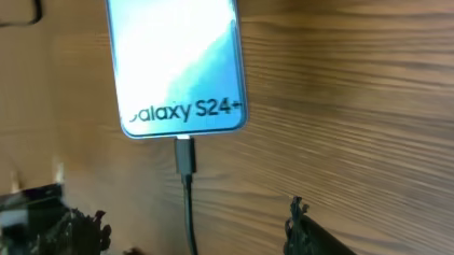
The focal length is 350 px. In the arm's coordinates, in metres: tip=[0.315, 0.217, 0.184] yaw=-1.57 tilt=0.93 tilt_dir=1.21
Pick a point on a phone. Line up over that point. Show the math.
Phone: at (173, 18)
Spot straight below the gripper: (443, 133)
Error right in the image ≈ -0.087 m
Error up in the image ≈ 0.066 m
Image right, in the arm's axes = (cos(yaw), sin(yaw)) = (cos(-1.57), sin(-1.57)) = (0.001, -1.000)
Image up, in the arm's axes = (-sin(yaw), cos(yaw)) = (1.000, 0.001)
Move = error right · image right + error up · image up = -0.087 · (0.001, -1.000) + 0.066 · (1.000, 0.001) = (0.066, 0.087) m
Goal = tip + move = (0.315, 0.217) + (0.066, 0.087) = (0.381, 0.304) m
Distance to move = √(0.066² + 0.087²) = 0.109 m
Lined up to begin with (within 0.02 m)? 0.109 ≥ 0.02, so no
